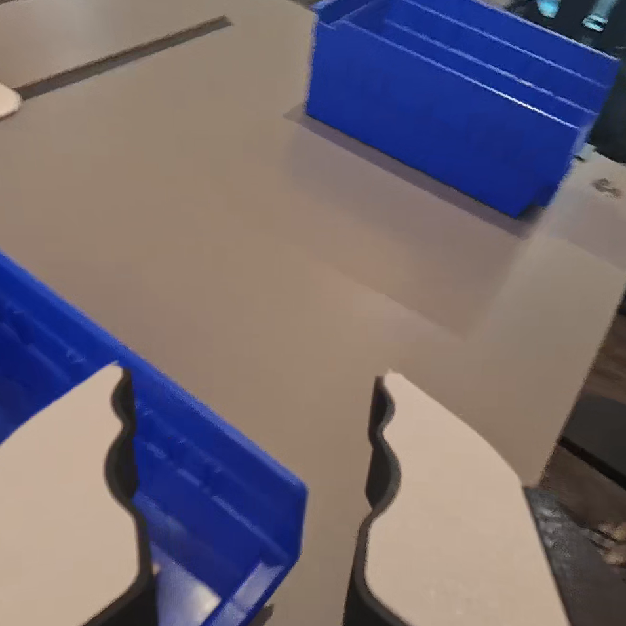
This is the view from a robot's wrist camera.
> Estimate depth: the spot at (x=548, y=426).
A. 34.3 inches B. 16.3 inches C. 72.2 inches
B.
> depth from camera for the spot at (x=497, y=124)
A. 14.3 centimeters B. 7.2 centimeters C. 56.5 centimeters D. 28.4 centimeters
C.
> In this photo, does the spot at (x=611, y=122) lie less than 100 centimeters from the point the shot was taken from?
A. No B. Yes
A.
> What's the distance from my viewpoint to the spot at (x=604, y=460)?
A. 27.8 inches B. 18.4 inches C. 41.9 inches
B.
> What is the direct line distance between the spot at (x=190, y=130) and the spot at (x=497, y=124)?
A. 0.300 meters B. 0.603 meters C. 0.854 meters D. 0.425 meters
A.
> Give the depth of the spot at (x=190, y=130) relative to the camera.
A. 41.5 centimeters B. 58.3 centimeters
B.
